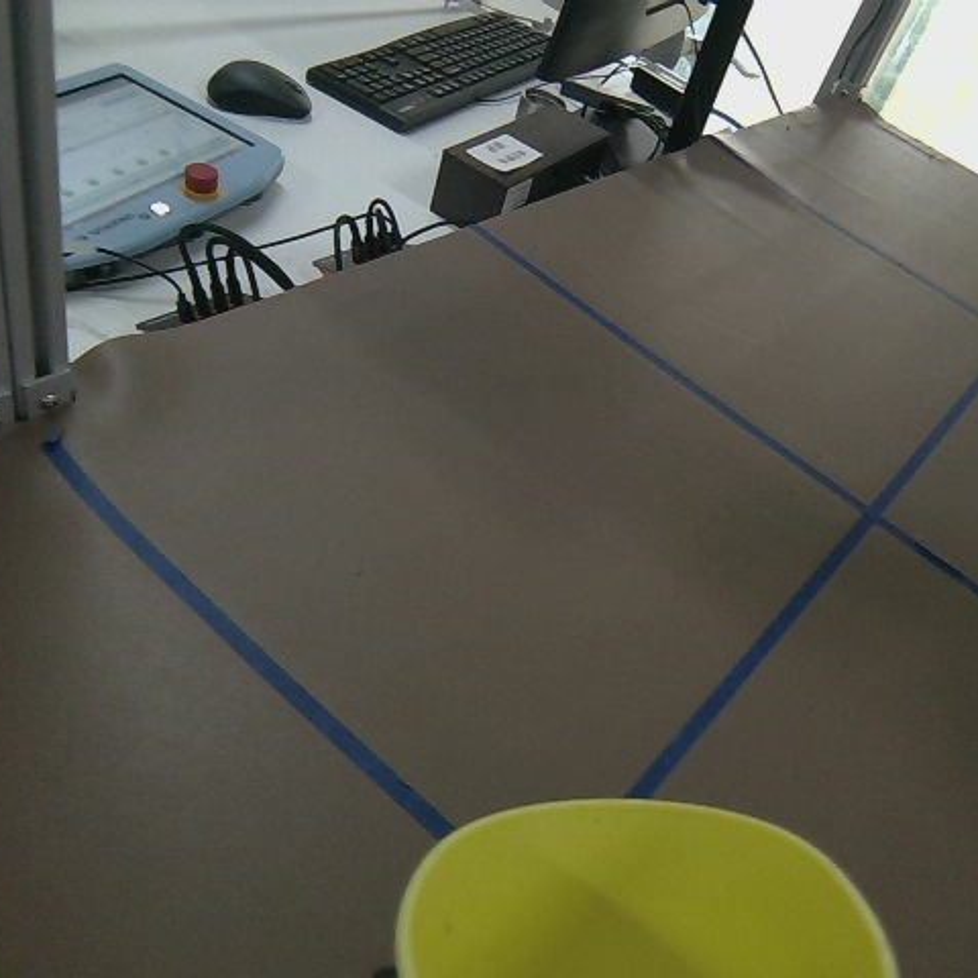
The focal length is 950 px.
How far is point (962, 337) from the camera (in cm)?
92.7
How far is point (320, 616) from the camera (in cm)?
48.6
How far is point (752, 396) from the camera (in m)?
0.75
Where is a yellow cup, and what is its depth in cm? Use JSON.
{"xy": [618, 887], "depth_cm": 19.7}
